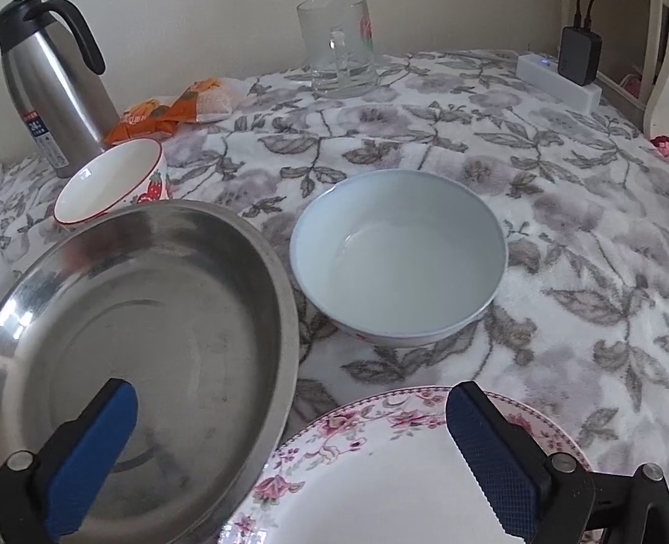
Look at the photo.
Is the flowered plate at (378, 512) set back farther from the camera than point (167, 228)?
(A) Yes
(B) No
B
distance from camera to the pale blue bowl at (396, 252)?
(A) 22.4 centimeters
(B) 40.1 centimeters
A
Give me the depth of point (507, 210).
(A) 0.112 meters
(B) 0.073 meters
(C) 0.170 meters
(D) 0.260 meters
D
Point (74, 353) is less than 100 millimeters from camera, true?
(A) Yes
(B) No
B
